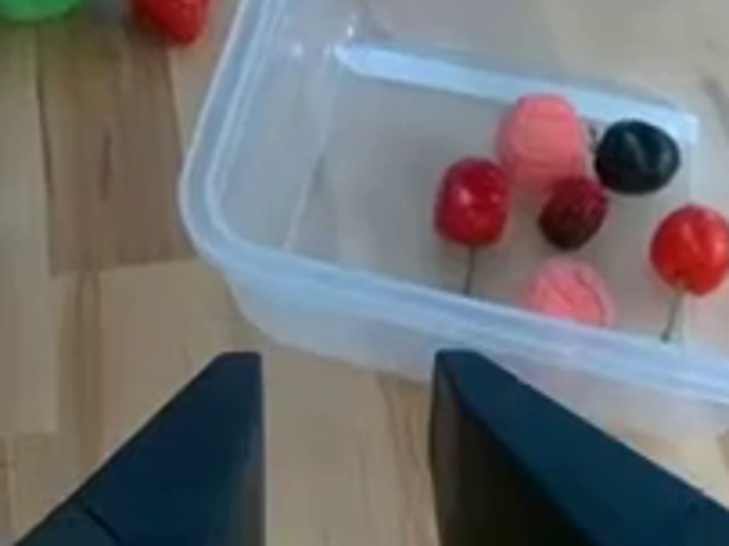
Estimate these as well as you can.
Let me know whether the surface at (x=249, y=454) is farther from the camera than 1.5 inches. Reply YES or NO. YES
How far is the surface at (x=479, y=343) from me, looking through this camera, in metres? about 0.289 metres
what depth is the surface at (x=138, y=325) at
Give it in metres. about 0.329 metres
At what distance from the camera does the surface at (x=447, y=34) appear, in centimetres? about 40.1 centimetres
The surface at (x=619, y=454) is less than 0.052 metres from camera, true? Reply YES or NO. NO
